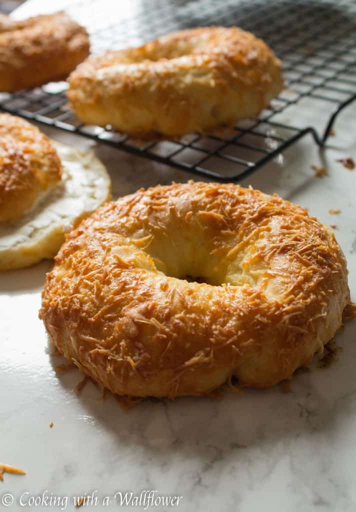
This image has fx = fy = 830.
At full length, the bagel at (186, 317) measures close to 11.0 cm.
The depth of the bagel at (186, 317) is 28.7 cm.
